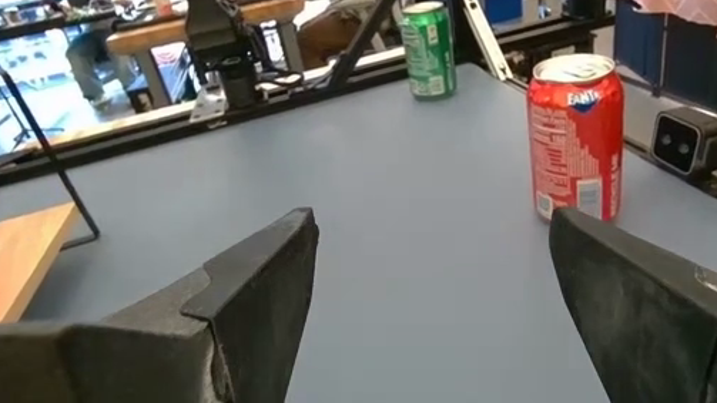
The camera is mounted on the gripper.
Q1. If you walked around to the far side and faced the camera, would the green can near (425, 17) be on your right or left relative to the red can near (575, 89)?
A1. right

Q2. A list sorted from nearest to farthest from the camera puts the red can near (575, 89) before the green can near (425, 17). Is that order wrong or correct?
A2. correct

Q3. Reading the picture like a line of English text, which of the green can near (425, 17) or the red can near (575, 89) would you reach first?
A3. the green can

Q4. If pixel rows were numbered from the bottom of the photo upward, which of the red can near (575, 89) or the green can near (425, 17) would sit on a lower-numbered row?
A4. the red can

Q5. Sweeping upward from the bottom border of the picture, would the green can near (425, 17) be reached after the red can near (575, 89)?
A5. yes

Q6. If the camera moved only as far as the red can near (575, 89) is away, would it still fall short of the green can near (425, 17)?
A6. yes

